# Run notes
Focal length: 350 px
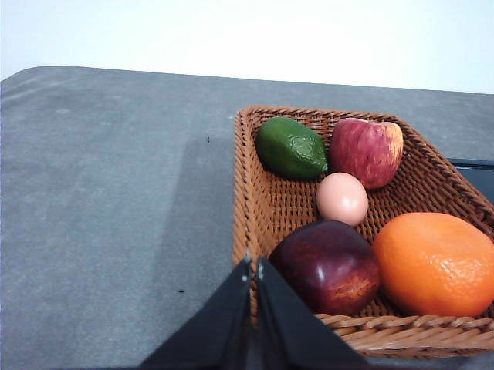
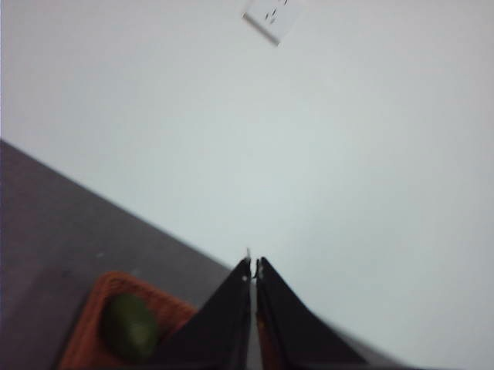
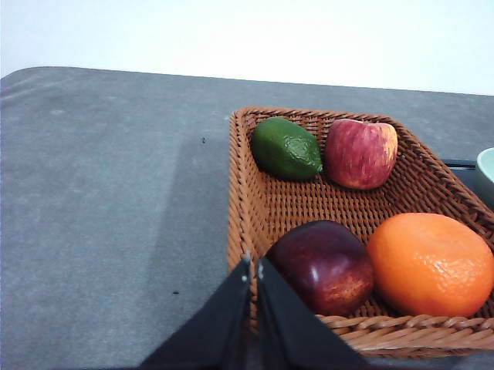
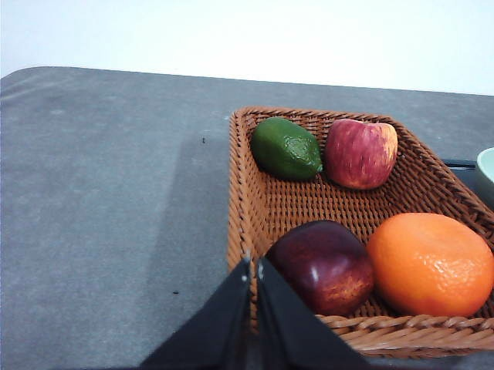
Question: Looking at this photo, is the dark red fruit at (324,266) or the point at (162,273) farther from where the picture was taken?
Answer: point at (162,273)

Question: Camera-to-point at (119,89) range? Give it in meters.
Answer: 0.603

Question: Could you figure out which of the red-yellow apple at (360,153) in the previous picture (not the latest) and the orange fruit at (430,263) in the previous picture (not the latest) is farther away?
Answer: red-yellow apple

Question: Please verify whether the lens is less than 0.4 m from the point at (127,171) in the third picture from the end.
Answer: no

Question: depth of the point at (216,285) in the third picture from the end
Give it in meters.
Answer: 0.743

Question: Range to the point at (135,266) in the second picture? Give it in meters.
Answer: 0.607

